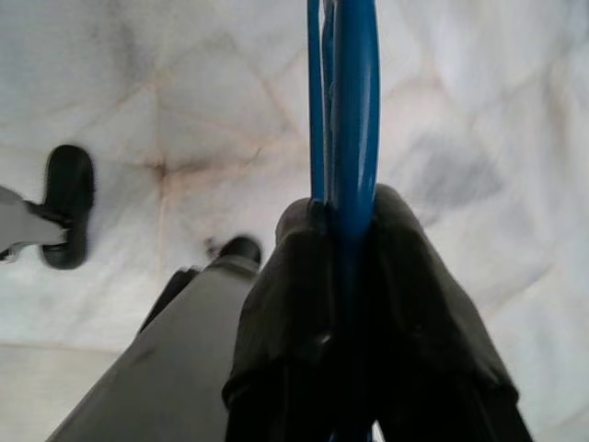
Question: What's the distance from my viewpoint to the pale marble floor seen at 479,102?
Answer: Around 64.8 cm

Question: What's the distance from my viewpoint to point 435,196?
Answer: Around 65.4 cm

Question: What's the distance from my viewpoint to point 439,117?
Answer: Around 64.2 cm

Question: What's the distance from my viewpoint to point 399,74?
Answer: Around 62.8 cm

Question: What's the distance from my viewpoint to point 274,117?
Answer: Around 61.2 cm

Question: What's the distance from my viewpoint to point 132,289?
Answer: Around 61.1 cm

